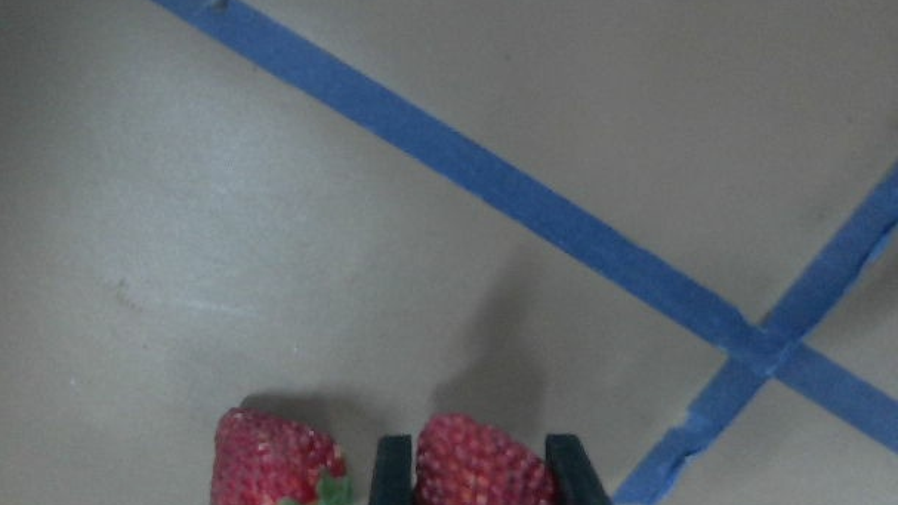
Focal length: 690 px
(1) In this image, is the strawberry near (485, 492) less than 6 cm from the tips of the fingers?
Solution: yes
